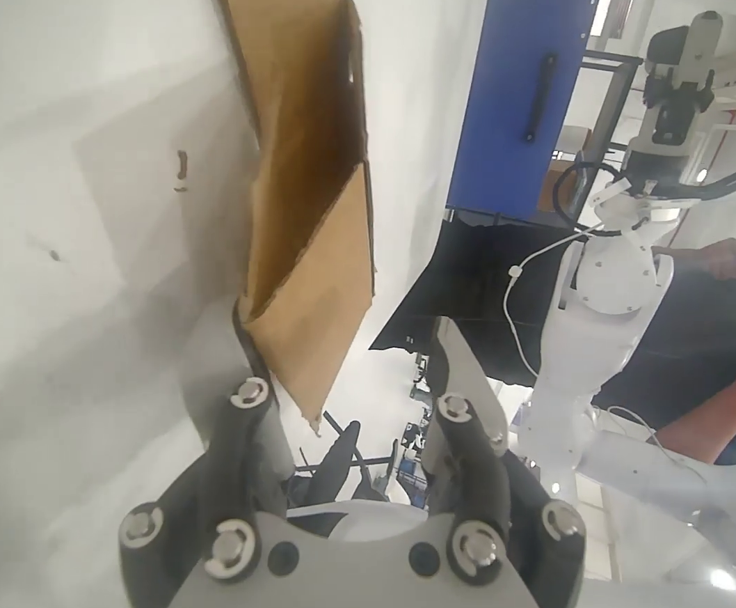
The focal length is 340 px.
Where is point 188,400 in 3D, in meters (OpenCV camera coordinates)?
(-0.069, 0.037, 0.123)

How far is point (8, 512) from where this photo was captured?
0.227 feet

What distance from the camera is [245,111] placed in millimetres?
117

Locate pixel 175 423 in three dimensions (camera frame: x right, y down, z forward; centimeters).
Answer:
(-7.3, 4.5, 11.9)

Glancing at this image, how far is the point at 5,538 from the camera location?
2.70 inches

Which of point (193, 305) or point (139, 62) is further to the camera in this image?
point (193, 305)

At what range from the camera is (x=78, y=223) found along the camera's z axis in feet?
0.25

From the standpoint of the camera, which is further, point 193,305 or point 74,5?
point 193,305

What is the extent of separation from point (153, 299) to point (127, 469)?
5.8 centimetres

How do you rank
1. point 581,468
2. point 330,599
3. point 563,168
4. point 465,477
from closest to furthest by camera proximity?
point 330,599, point 465,477, point 581,468, point 563,168

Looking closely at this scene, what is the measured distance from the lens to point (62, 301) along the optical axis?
0.07 metres

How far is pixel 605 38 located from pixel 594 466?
7548 millimetres

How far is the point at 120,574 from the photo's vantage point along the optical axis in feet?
0.33

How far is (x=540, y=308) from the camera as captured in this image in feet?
2.28

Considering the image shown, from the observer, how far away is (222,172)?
0.11 m

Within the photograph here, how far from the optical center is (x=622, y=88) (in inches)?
53.03

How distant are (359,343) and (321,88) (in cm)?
21.9

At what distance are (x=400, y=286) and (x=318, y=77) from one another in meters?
0.30

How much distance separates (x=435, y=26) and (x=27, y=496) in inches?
14.73

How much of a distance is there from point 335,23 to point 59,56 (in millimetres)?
111

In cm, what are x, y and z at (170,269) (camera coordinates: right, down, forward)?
(-6.2, -1.1, 10.3)

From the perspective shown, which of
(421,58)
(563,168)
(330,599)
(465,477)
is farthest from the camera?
(563,168)
